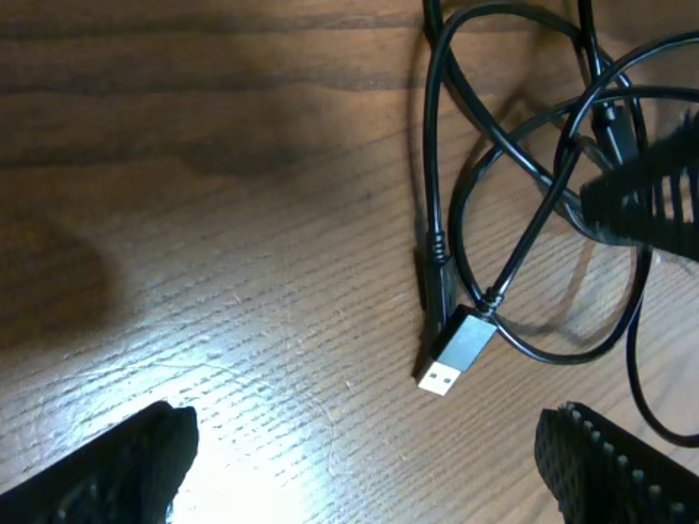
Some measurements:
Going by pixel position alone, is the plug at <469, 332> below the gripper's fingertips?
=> no
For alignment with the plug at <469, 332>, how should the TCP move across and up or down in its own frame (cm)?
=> right 3.5 cm, then down 2.2 cm
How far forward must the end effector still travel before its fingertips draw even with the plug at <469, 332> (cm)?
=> 6.7 cm
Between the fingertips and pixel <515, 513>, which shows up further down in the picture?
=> pixel <515, 513>
